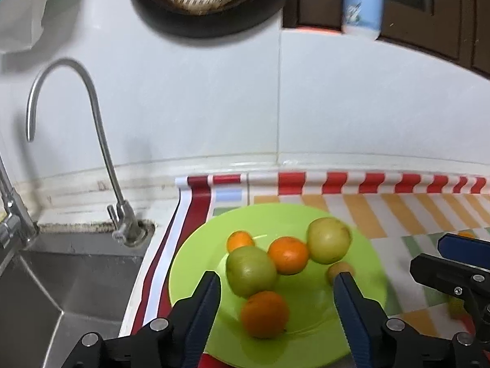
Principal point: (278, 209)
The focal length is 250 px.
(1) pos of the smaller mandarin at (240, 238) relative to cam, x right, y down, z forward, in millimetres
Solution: -39, 27, 262
